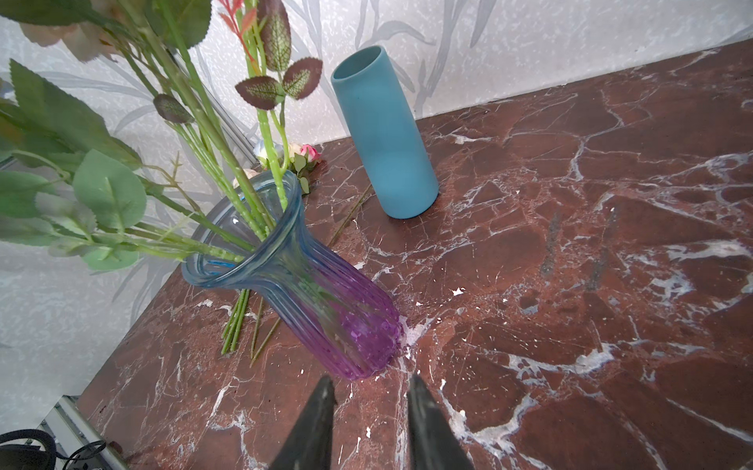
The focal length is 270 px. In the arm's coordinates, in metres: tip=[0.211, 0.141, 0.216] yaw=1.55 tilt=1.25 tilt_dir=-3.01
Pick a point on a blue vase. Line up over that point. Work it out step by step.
Blue vase: pixel (385, 134)
Where the gripper would land: (466, 453)
Error right in the picture: about 0.001 m
Error up in the picture: about 0.286 m
Picture right, in the arm's axes = (cos(yaw), sin(yaw)) = (cos(1.55), sin(1.55)) = (0.021, 1.000)
Picture up, in the arm's axes = (-sin(yaw), cos(yaw)) = (-1.000, 0.021)
Move = error right * picture right + error up * picture up = 0.001 * (0.021, 1.000) + 0.286 * (-1.000, 0.021) = (-0.286, 0.007) m
Target = tip + move = (0.211, 0.141) + (-0.286, 0.007) = (-0.075, 0.148) m
Length of the move = sqrt((-0.286)^2 + 0.007^2) = 0.286 m
Lined up before the move (within 0.02 m)? 0.286 >= 0.02, so no
